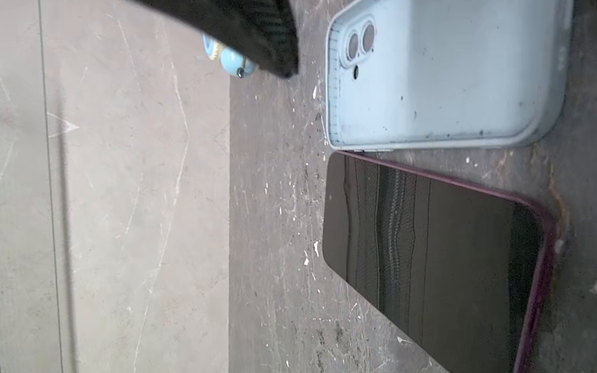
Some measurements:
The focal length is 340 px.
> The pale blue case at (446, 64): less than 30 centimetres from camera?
yep
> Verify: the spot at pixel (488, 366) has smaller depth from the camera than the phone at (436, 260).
yep
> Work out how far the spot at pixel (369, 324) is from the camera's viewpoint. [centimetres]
19.4 centimetres
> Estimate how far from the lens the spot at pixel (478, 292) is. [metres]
0.113 metres
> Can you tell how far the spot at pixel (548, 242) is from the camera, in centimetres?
9.4 centimetres
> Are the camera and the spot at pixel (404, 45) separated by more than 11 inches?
nope
